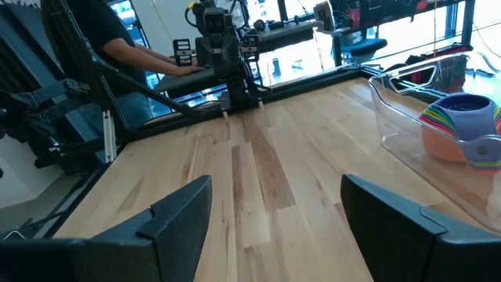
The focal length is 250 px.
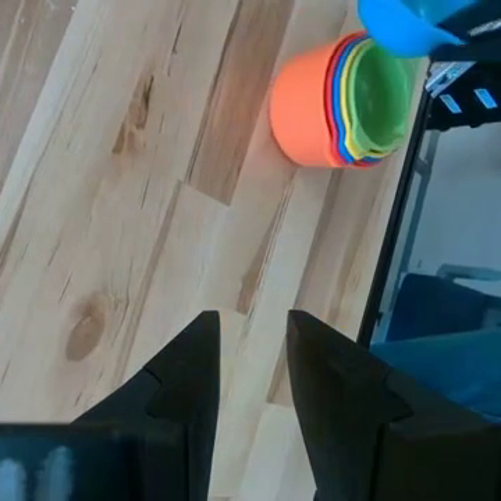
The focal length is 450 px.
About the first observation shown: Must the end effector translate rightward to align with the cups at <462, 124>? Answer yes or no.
Yes.
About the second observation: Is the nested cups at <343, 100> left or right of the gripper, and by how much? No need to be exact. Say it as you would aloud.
Six centimetres to the right.
